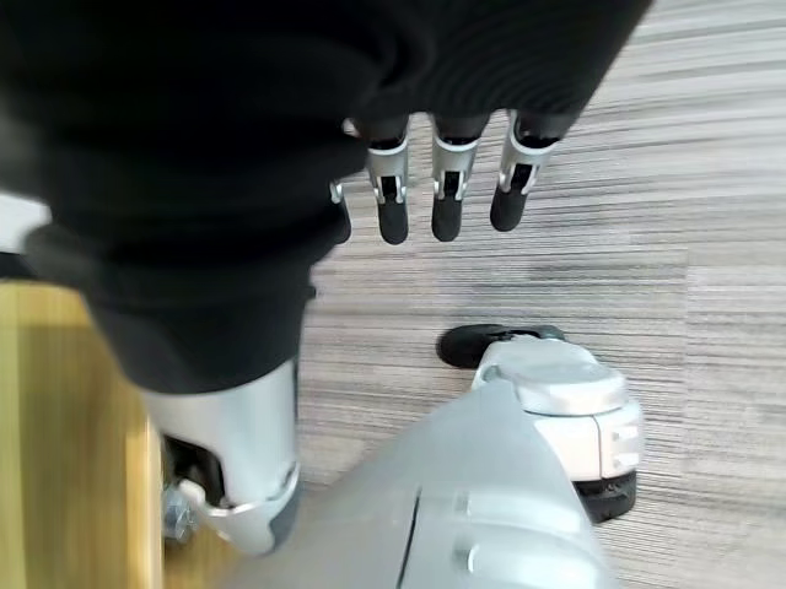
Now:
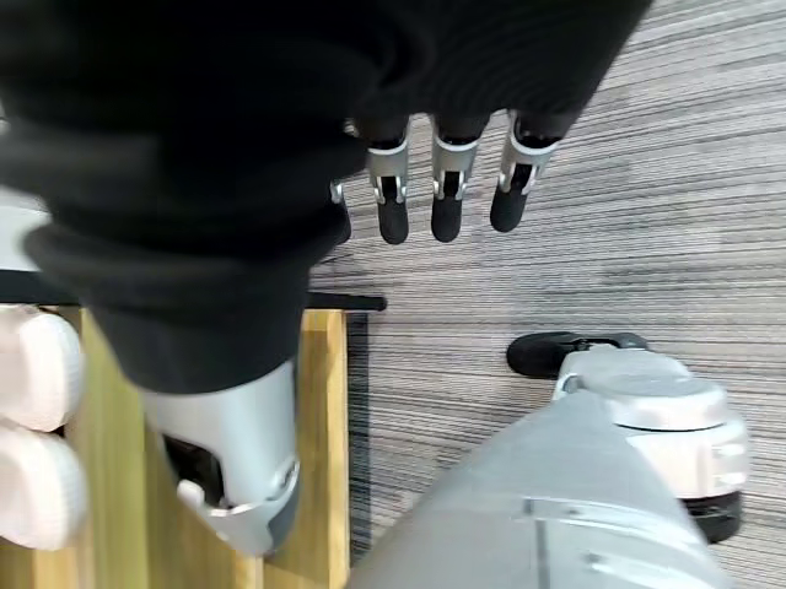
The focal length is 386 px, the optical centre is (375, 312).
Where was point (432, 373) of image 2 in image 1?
[364, 365]
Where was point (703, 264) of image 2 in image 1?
[614, 262]
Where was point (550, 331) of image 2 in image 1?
[478, 323]
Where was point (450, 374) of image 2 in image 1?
[381, 366]
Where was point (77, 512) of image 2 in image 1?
out of view
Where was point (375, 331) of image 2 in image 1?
[307, 322]
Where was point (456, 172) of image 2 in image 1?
on the gripper
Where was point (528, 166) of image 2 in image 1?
on the gripper
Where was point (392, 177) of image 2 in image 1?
on the gripper
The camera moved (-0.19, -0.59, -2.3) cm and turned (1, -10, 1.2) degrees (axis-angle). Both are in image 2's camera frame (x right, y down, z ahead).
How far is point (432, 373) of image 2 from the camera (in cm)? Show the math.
Match in image 1: (364, 365)
Lens distortion: small
Corrected for the turn = (364, 365) rotated by (-1, 10, -1.2) degrees = (433, 372)
Shift in x = 433 - 432 = 1 px, too small to triangulate
Depth by eye ~ 64.8 cm
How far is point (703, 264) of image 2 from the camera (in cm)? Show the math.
Match in image 1: (614, 262)
Lens distortion: small
Corrected for the turn = (614, 262) rotated by (-1, 10, -1.2) degrees = (718, 256)
Shift in x = 718 - 703 = 15 px
Pixels from centre = 718 - 375 = 343 px
Depth = (focal length * move right - pixels from centre * move ahead) / shift = (386 * (-0.19) - 343 * (-2.3)) / 15 = (-73.34 - (-788.9)) / 15 = 715.56 / 15 = 47.7 cm
